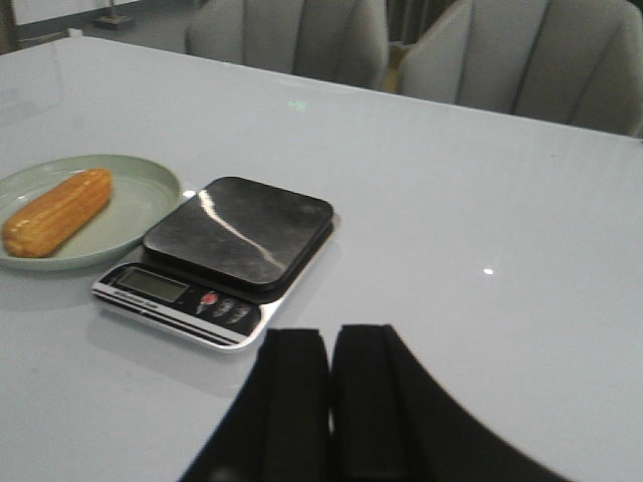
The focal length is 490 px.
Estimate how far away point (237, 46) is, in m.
1.236
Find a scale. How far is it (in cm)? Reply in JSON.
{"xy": [211, 273], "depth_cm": 40.4}
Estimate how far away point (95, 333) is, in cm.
39.2
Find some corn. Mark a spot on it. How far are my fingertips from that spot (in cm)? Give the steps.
Where the fingertips would meet: at (331, 364), depth: about 11.7 cm
Corn: at (50, 220), depth: about 44.5 cm
Ahead = object depth - fingertip depth = 44.5 - 11.7 = 32.8 cm
Right of the fingertips: about -24.2 cm
Down from the fingertips: about -4.0 cm
Straight-line distance = sqrt(ahead^2 + right^2 + down^2) = sqrt(32.8^2 + (-24.2)^2 + (-4.0)^2) = 41.0 cm
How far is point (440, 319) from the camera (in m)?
0.426
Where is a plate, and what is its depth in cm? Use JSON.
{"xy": [146, 191], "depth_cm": 55.1}
